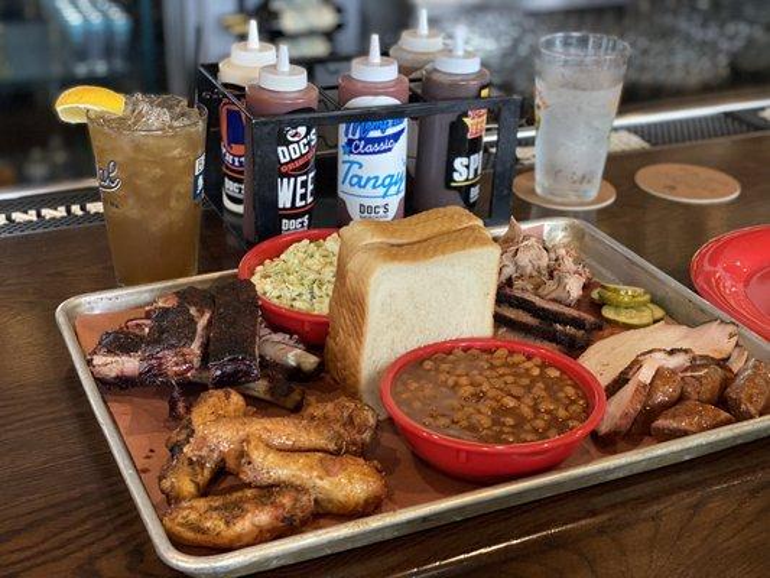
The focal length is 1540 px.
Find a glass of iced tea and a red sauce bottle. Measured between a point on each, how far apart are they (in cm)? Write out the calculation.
Glass of iced tea: pixel (150, 185), depth ~ 123.2 cm
Red sauce bottle: pixel (291, 140), depth ~ 124.4 cm
Difference across the image ~ 11.7 cm
Depth difference = 124.4 - 123.2 = 1.2 cm
Distance = sqrt(difference across the image**2 + depth difference**2) = sqrt(11.7**2 + 1.2**2) = 11.8 cm
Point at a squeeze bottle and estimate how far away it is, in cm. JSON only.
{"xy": [233, 114], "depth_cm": 130.4}
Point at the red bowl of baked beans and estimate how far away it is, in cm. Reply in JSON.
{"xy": [490, 405], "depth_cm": 105.3}
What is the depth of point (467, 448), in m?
1.006
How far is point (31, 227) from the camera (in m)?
1.376
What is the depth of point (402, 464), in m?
1.057
